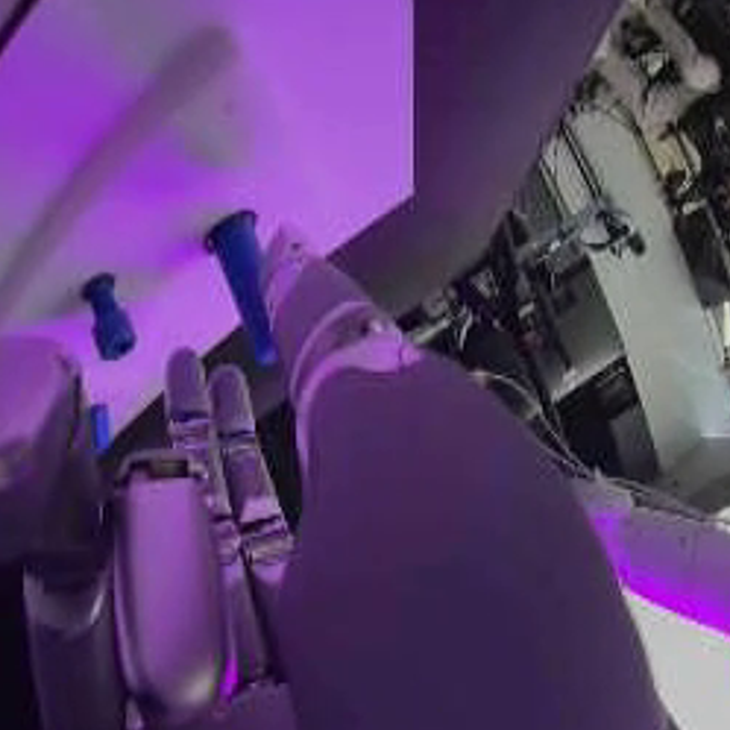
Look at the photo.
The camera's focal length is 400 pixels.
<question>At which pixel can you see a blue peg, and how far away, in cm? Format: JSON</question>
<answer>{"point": [244, 274], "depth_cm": 12.9}</answer>
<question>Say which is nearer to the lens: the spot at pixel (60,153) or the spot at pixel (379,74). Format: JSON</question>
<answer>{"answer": "spot at pixel (60,153)"}</answer>
